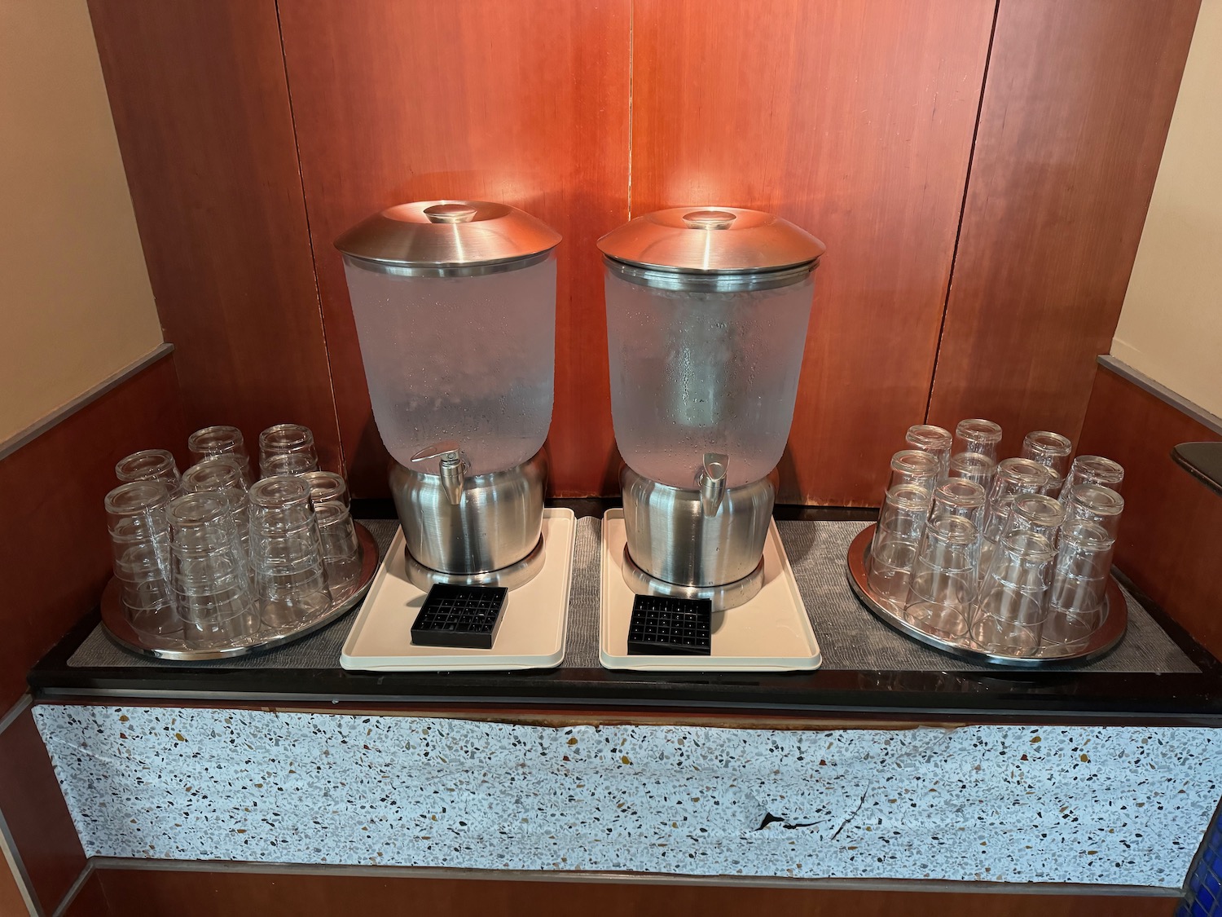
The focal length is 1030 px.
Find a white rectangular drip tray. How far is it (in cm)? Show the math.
Pixel: (513, 635)
Opposite edges: (345, 645), (567, 593)
Span in the image = √((567 − 345)² + (645 − 593)²) = 228 px
Real span ≈ 29.5 cm
Distance = focal length × real span ÷ span in the image = 1030 × 29.5 ÷ 228 = 133.3 cm
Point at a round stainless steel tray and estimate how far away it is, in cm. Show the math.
Pixel: (246, 645)
Opposite edges: (116, 642), (368, 588)
Span in the image = √((368 − 116)² + (642 − 588)²) = 258 px
Real span ≈ 32.5 cm
Distance = focal length × real span ÷ span in the image = 1030 × 32.5 ÷ 258 = 129.7 cm
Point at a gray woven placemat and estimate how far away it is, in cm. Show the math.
Pixel: (813, 584)
Opposite edges: (94, 636), (1197, 670)
Span in the image = √((1197 − 94)² + (670 − 636)²) = 1104 px
Real span ≈ 141.7 cm
Distance = focal length × real span ÷ span in the image = 1030 × 141.7 ÷ 1104 = 132.2 cm
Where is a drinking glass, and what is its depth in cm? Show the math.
Pixel: (143, 555)
Opposite edges: (134, 482), (154, 635)
Span in the image = √((154 − 134)² + (635 − 482)²) = 154 px
Real span ≈ 19.6 cm
Distance = focal length × real span ÷ span in the image = 1030 × 19.6 ÷ 154 = 131.1 cm
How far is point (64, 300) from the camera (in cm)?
131.3
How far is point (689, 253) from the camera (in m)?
1.19
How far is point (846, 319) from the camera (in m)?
1.48
